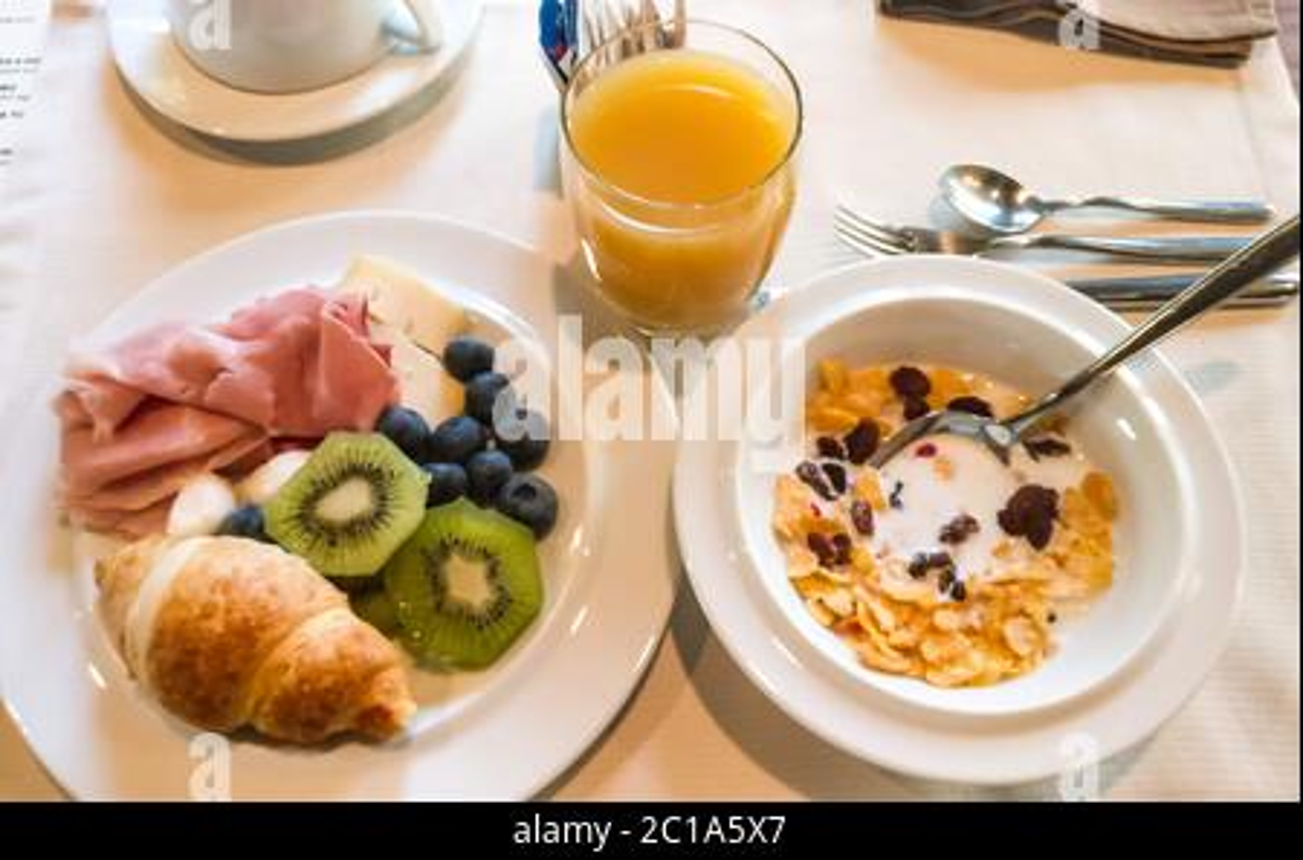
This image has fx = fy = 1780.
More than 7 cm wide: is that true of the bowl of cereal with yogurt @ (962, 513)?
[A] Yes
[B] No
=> [A] Yes
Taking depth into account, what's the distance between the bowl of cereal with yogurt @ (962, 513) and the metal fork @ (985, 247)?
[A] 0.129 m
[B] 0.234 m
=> [A] 0.129 m
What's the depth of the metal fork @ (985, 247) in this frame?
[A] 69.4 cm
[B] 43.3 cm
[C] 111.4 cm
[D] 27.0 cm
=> [A] 69.4 cm
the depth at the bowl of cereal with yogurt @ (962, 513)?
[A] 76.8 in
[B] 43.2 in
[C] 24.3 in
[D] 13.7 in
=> [C] 24.3 in
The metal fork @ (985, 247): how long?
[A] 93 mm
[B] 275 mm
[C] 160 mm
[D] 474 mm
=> [C] 160 mm
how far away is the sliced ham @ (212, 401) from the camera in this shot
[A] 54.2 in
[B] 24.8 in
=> [B] 24.8 in
